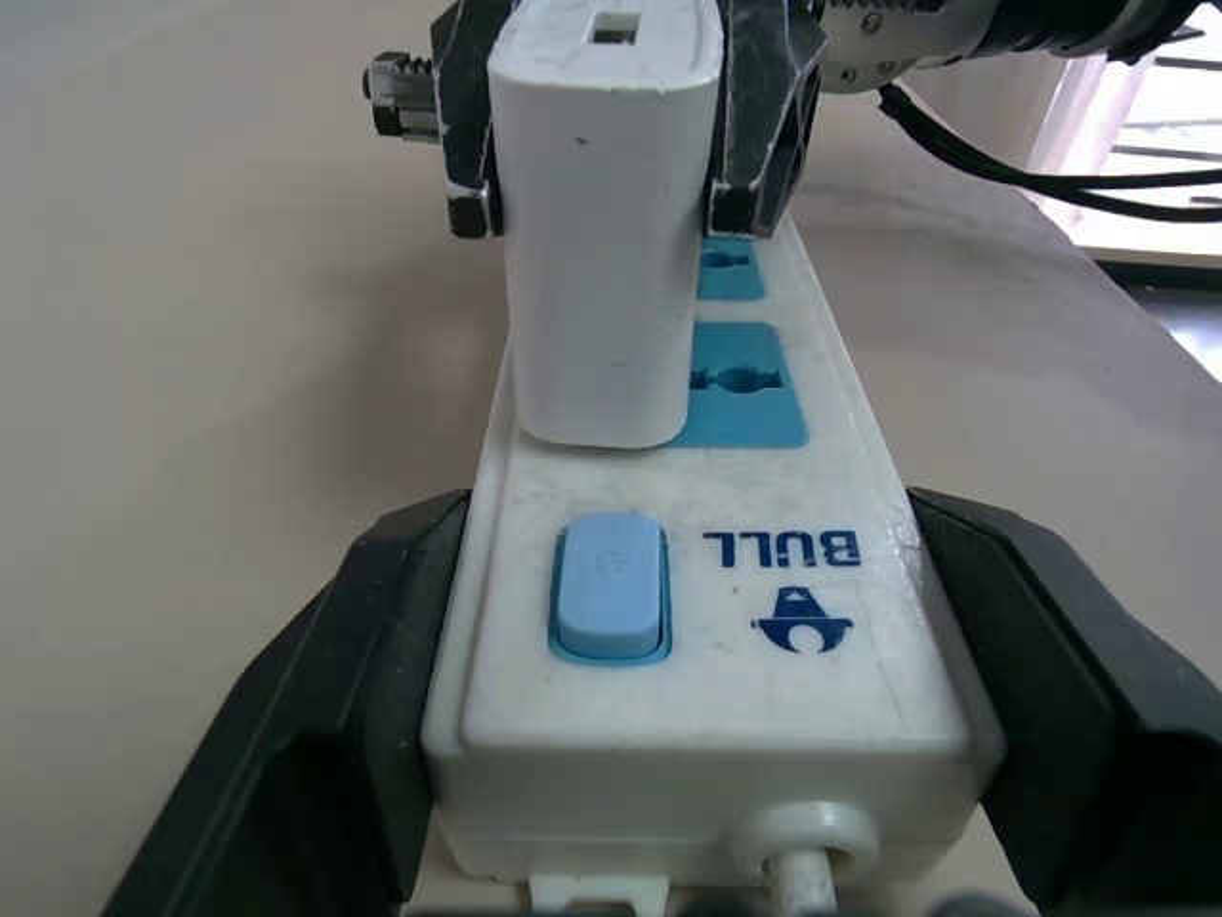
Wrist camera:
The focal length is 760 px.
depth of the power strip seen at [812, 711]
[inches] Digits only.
2.9

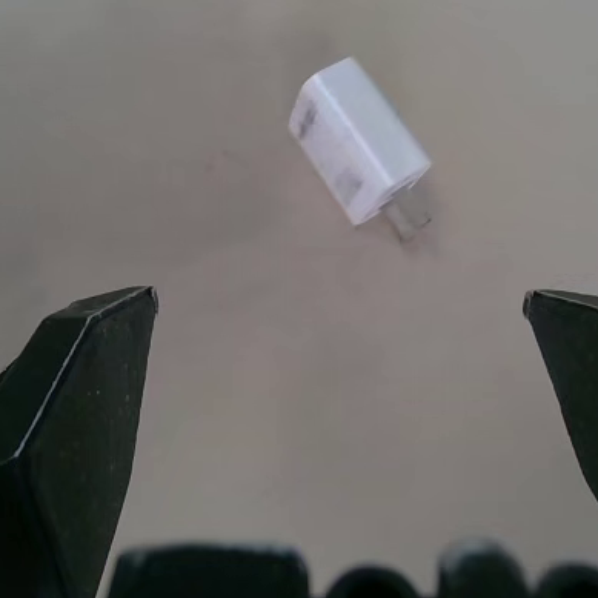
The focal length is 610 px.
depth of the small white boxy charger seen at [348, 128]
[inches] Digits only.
7.9

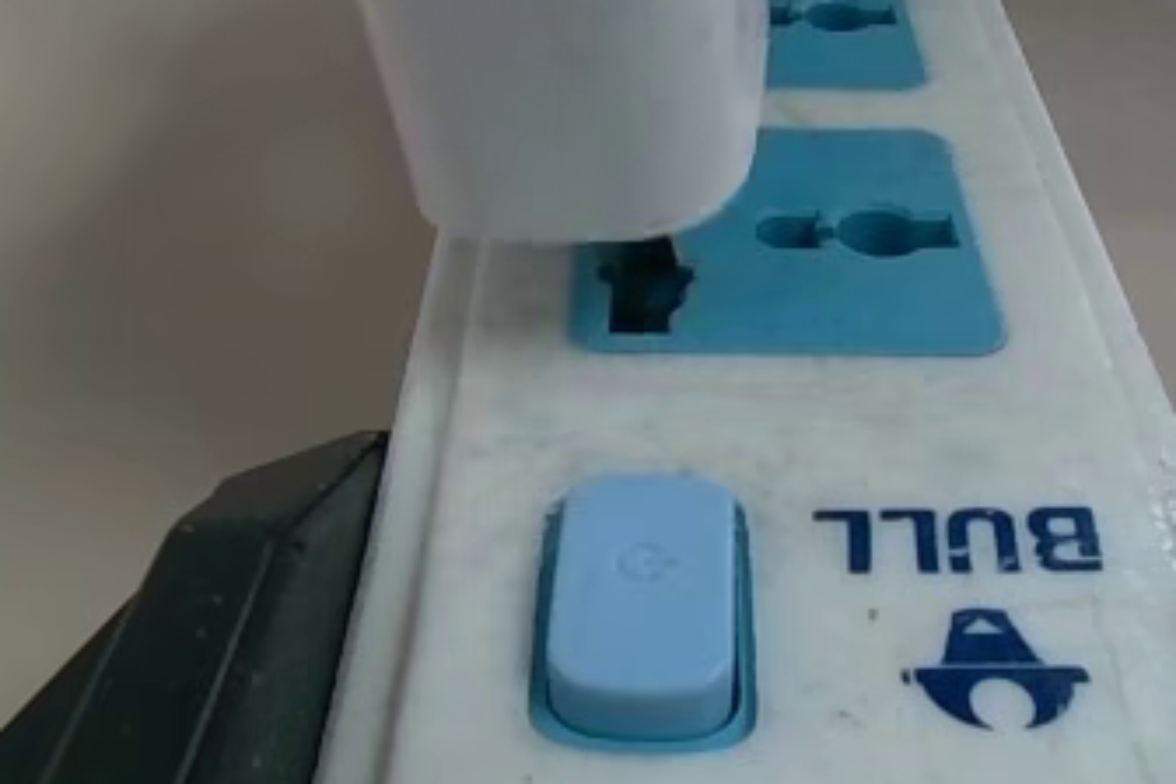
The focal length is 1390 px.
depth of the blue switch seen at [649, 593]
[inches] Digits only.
3.2

